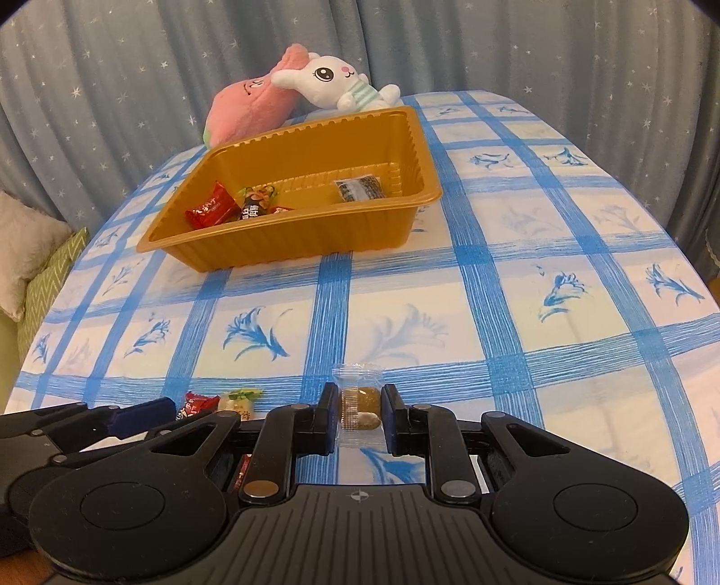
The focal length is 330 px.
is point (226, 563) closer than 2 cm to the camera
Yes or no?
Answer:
no
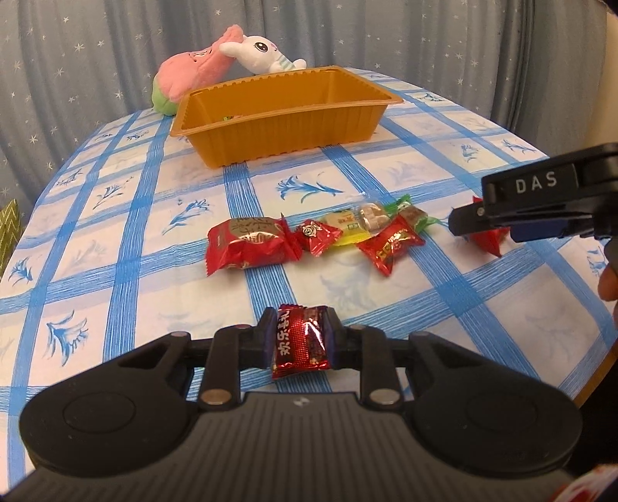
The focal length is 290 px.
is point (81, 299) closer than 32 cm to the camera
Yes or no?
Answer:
yes
